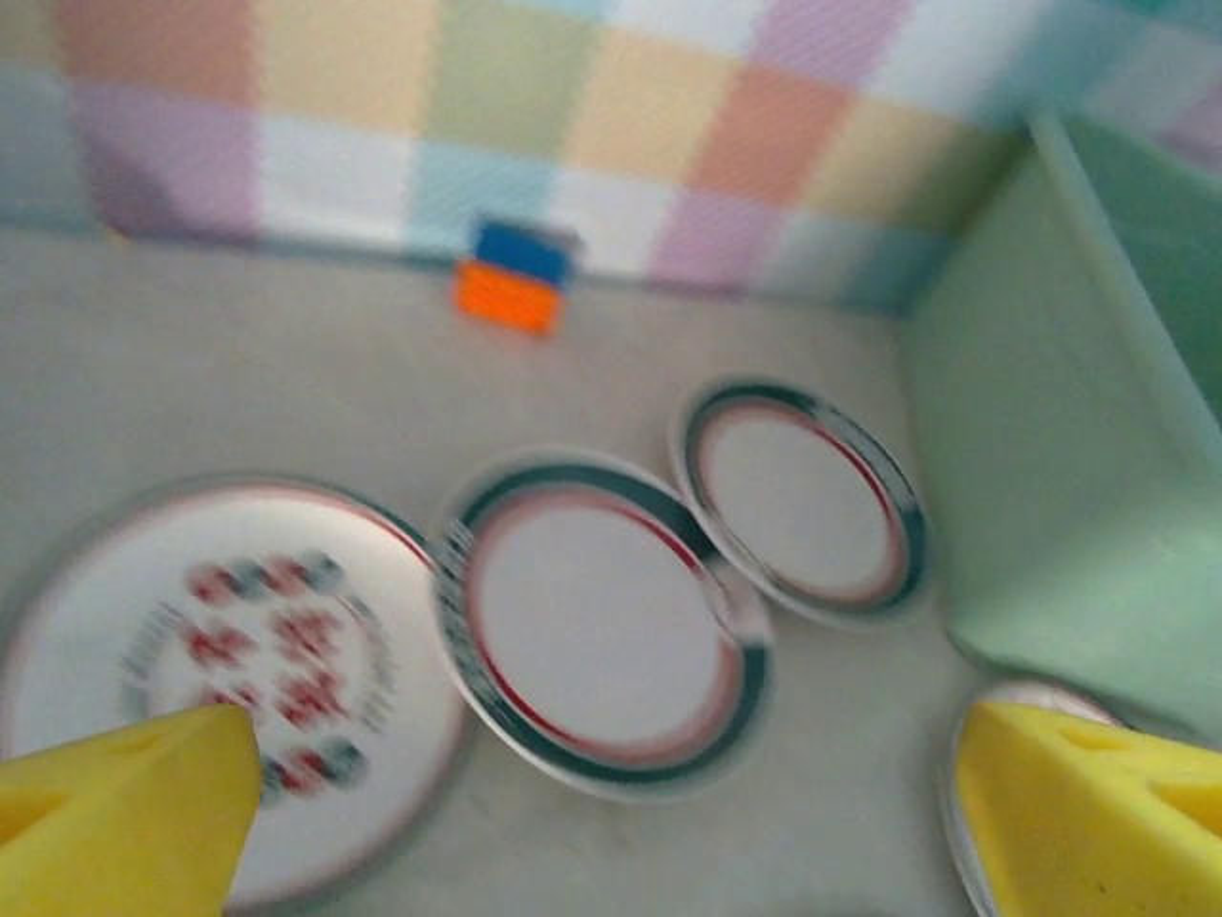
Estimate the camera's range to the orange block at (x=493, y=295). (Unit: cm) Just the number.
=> 46.7
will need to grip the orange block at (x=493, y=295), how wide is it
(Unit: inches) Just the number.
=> 1.3
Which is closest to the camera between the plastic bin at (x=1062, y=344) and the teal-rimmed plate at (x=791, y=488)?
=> plastic bin
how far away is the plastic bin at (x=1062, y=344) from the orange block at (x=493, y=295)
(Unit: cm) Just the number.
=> 32.3
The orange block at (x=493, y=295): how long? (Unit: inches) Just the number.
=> 2.5
